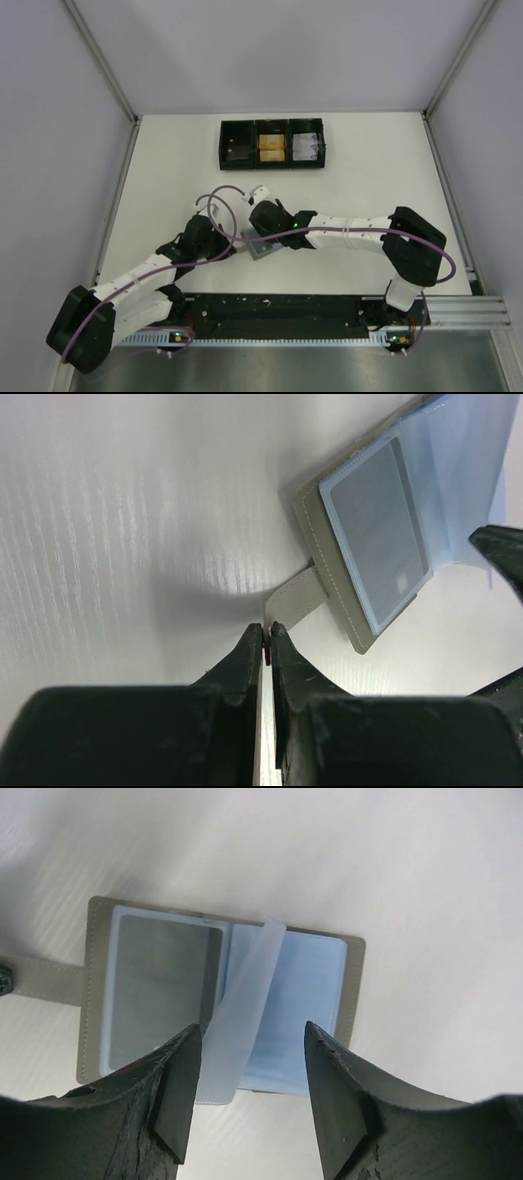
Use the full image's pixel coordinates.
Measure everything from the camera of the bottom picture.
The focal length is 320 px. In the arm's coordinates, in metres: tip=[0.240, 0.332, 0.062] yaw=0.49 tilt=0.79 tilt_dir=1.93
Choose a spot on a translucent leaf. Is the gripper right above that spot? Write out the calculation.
Translucent leaf: at (241, 1025)
Going straight down, the gripper lands at: (246, 1018)
Gap right in the image ≈ -0.003 m
Gap up in the image ≈ -0.004 m
Image right, in the arm's axes = (cos(yaw), sin(yaw)) = (cos(0.49), sin(0.49)) = (0.882, 0.471)
Image up, in the arm's axes = (-sin(yaw), cos(yaw)) = (-0.471, 0.882)
Move = gap right × image right + gap up × image up = -0.003 × (0.882, 0.471) + (-0.004) × (-0.471, 0.882) = (-0.001, -0.005) m
Target = tip + move = (0.240, 0.332) + (-0.001, -0.005) = (0.239, 0.327) m
Length of the move = √((-0.001)² + (-0.005)²) = 0.005 m
Lined up (within 0.02 m)? 0.005 < 0.02, so yes
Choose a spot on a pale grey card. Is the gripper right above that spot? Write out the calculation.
Pale grey card: at (163, 992)
Going straight down, the gripper lands at: (246, 1018)
Gap right in the image ≈ -0.046 m
Gap up in the image ≈ 0.013 m
Image right, in the arm's axes = (cos(yaw), sin(yaw)) = (cos(0.49), sin(0.49)) = (0.882, 0.471)
Image up, in the arm's axes = (-sin(yaw), cos(yaw)) = (-0.471, 0.882)
Move = gap right × image right + gap up × image up = -0.046 × (0.882, 0.471) + 0.013 × (-0.471, 0.882) = (-0.047, -0.010) m
Target = tip + move = (0.240, 0.332) + (-0.047, -0.010) = (0.193, 0.322) m
Length of the move = √((-0.047)² + (-0.010)²) = 0.048 m
Lined up (within 0.02 m)? 0.048 ≥ 0.02, so no
